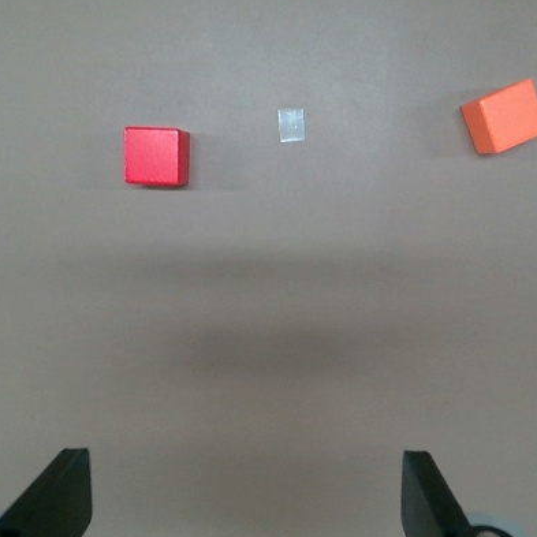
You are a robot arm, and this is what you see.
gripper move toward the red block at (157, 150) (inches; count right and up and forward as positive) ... [-3.9, 5.2, 12.3]
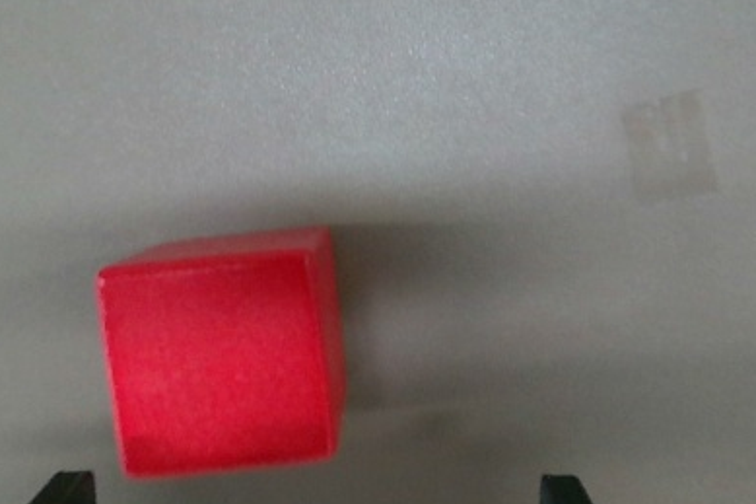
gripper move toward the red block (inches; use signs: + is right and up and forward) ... [-0.8, 1.5, -0.2]
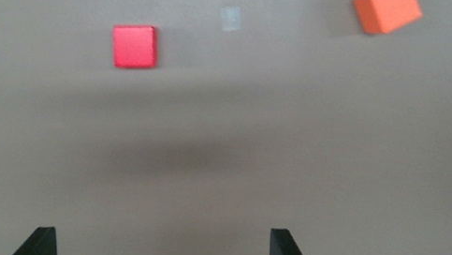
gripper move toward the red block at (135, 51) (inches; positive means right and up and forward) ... [-2.1, 3.8, 11.1]
